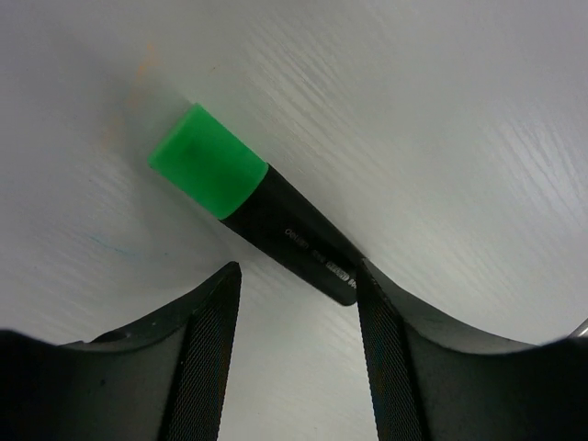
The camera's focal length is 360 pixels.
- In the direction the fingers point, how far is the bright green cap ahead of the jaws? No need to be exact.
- Around 1 cm.
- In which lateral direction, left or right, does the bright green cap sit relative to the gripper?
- Left.
